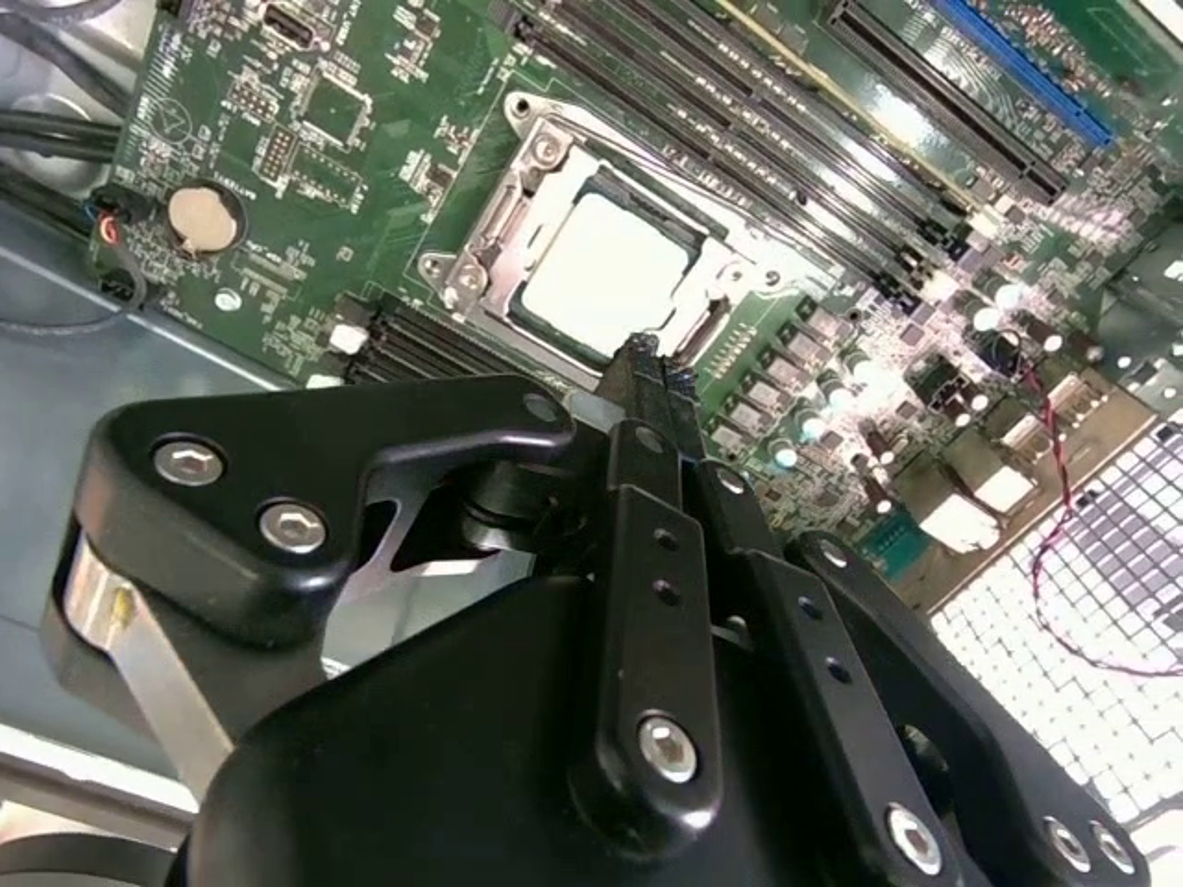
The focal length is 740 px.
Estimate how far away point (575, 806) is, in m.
0.06
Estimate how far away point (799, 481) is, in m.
0.28
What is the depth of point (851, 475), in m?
0.28
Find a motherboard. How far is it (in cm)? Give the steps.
Position in the image: (869, 211)
Edges: (158, 287), (1113, 287)
Apparent span = 1113 − 158 = 955 px
Actual span ≈ 31.4 cm
Distance from the camera = focal length × actual span / apparent span = 740 × 31.4 / 955 = 24.3 cm
